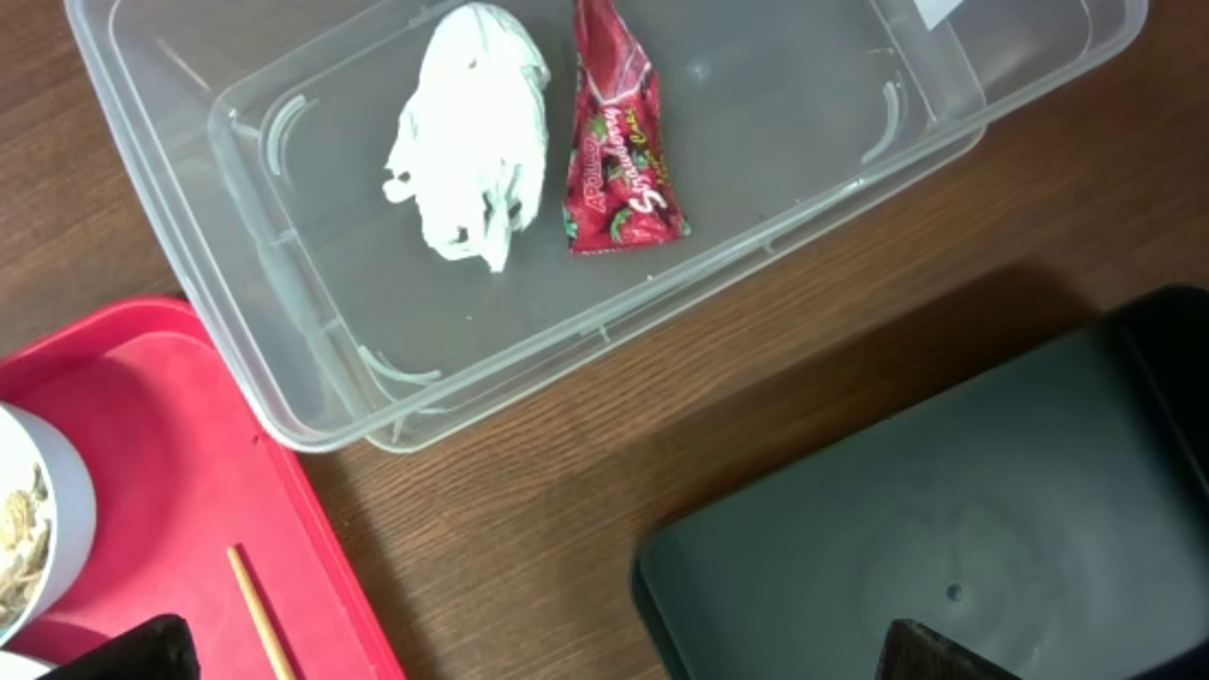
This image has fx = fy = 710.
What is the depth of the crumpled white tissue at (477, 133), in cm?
30.2
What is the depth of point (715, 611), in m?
0.318
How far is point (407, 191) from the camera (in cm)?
30.8
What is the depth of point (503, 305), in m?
0.323
